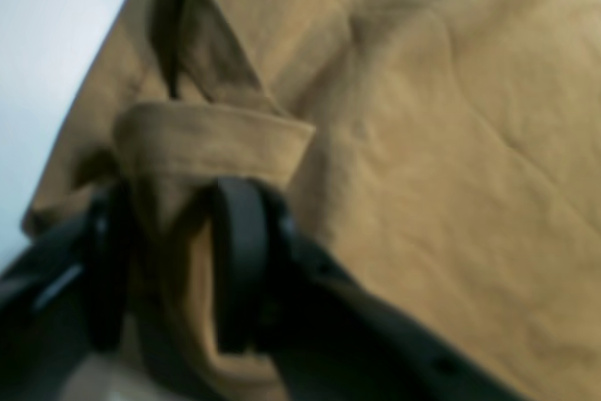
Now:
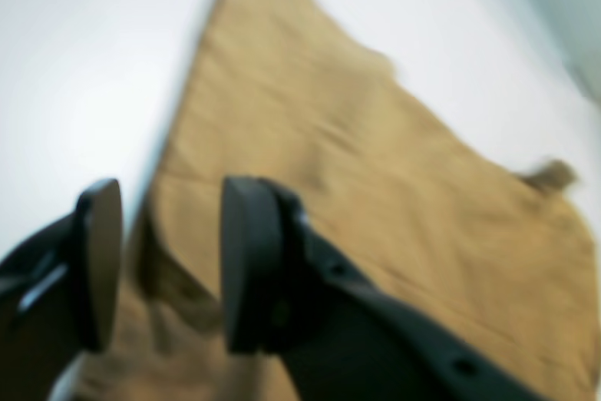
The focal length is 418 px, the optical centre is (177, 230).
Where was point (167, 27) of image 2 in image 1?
out of view
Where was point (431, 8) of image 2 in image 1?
out of view
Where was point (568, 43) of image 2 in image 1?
out of view
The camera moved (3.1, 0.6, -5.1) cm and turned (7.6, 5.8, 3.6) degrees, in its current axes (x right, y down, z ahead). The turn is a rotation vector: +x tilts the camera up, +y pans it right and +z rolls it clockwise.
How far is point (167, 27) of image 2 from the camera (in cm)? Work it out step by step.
Same point in image 1: out of view, so can't triangulate
Depth ≈ 25.9 cm
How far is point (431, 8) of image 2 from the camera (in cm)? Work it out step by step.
Same point in image 1: out of view, so can't triangulate
Depth ≈ 44.0 cm
